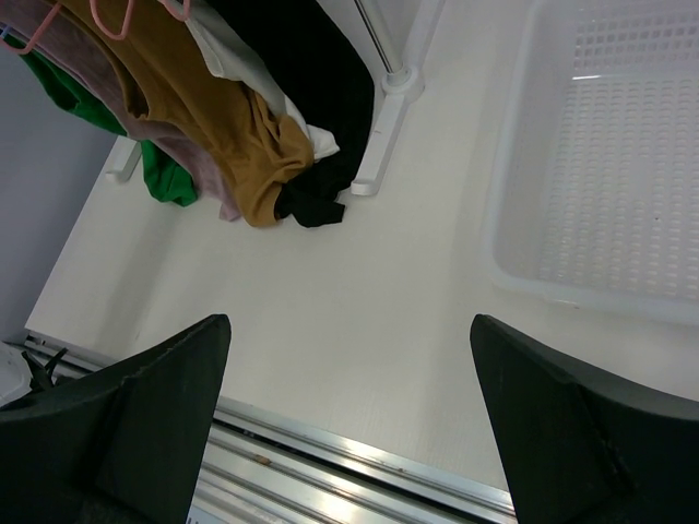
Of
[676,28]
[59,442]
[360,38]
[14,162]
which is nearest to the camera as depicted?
[59,442]

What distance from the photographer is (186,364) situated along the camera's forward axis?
0.112m

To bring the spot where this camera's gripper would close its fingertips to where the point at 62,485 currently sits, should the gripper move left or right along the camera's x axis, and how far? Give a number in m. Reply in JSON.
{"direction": "left", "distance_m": 0.043}

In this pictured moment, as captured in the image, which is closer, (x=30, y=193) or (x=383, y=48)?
(x=383, y=48)

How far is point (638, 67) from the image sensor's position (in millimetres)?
479

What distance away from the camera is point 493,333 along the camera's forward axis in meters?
0.127

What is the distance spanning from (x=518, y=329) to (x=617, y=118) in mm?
266

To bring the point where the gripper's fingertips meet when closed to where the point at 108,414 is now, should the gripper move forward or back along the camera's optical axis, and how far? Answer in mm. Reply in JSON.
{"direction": "back", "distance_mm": 73}

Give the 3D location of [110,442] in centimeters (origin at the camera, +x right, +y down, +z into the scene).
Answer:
(-4.4, 3.2, 7.7)

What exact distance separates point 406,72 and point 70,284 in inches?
26.38

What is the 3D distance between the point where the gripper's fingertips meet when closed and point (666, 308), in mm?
279

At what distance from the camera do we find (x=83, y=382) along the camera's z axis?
0.088 metres

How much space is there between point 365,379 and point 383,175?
0.874 ft

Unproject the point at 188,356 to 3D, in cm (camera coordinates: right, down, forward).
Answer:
(-4.4, 2.4, 11.3)

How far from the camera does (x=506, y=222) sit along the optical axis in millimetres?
399

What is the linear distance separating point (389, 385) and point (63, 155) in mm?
775

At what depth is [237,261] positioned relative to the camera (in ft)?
2.035

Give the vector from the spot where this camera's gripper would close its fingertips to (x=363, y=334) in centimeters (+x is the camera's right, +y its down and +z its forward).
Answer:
(1.3, 6.1, 35.7)

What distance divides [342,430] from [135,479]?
0.415m

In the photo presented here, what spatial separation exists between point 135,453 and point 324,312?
1.477 ft

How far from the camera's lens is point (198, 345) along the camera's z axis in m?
0.120

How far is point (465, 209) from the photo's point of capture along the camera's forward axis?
20.23 inches

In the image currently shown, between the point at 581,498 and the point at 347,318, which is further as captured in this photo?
the point at 347,318

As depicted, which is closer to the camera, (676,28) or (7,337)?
(676,28)

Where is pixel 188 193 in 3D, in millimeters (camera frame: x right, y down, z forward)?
(-267, -118, 687)

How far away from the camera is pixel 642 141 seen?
1.501 feet

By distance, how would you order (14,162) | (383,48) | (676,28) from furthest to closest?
1. (14,162)
2. (383,48)
3. (676,28)
